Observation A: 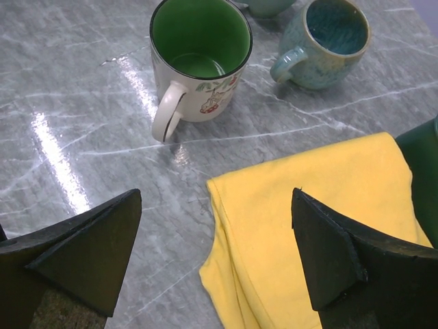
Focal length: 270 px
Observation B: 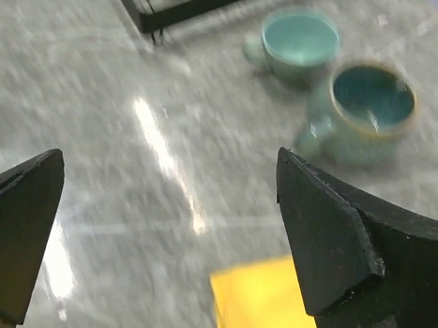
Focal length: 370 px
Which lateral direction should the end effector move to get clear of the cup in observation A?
left
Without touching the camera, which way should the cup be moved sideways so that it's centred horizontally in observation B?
left
